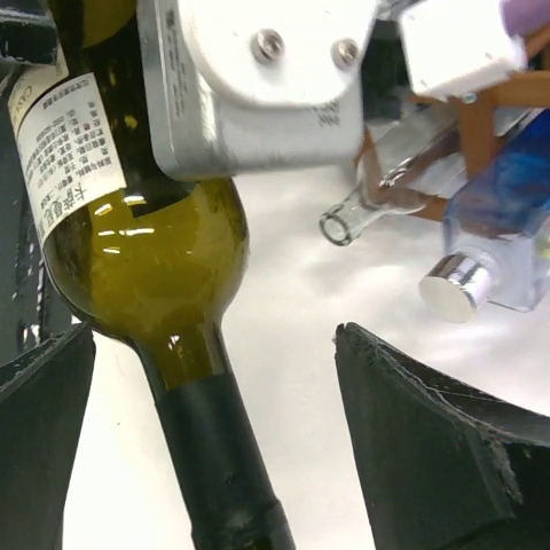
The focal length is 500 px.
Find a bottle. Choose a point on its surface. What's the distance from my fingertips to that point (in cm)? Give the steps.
Where the fingertips would meet: pixel (213, 332), depth ≈ 15.0 cm
Bottle: pixel (141, 232), depth ≈ 15.2 cm
Ahead = object depth − fingertip depth = 15.2 − 15.0 = 0.2 cm
Right of the fingertips ≈ -2.2 cm
Down from the fingertips ≈ -3.0 cm
Total distance = √(ahead² + right² + down²) = √(0.2² + (-2.2)² + (-3.0)²) = 3.7 cm
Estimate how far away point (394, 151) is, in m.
0.400
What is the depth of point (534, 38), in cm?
34.6
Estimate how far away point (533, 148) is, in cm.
31.5
